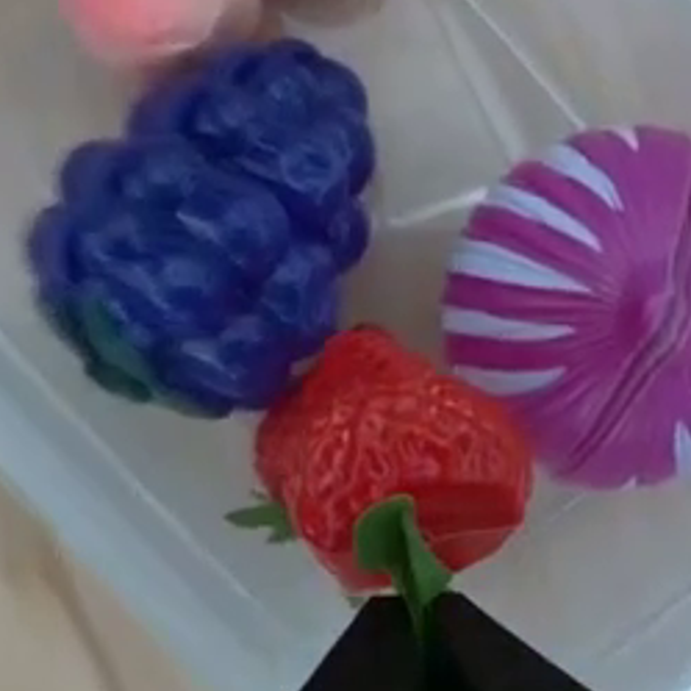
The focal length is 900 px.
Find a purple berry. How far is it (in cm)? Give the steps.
Pixel: (209, 226)
Endpoints: (47, 212), (310, 356)
Apparent span = √((310 − 47)² + (356 − 212)²) = 300 px
Actual span ≈ 4.5 cm
Distance from the camera = focal length × actual span ÷ apparent span = 900 × 4.5 ÷ 300 = 13.5 cm
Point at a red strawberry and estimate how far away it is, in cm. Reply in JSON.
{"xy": [384, 453], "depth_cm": 11.8}
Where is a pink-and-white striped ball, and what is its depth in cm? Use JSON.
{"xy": [625, 303], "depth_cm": 12.3}
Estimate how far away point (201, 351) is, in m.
0.130
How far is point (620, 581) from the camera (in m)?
0.177
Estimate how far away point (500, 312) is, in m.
0.129
